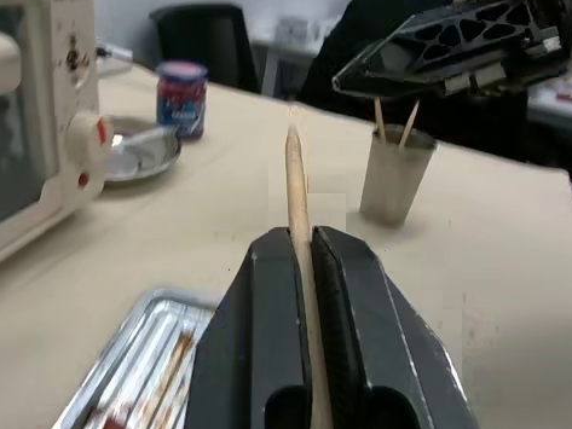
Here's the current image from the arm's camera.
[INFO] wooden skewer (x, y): (299, 195)
